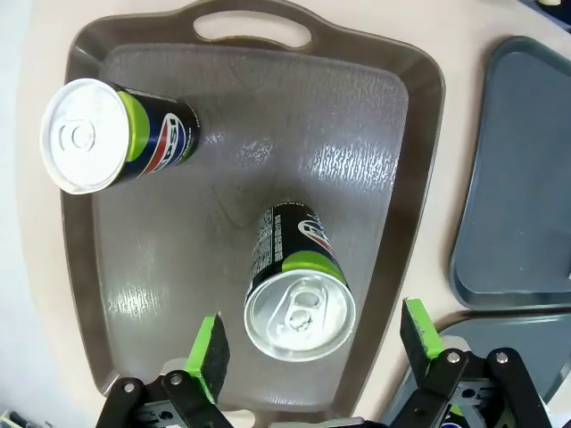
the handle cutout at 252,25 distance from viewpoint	0.202 metres
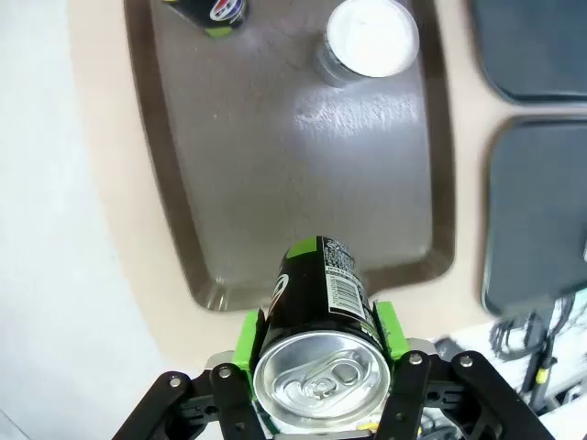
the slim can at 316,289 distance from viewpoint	0.129 metres
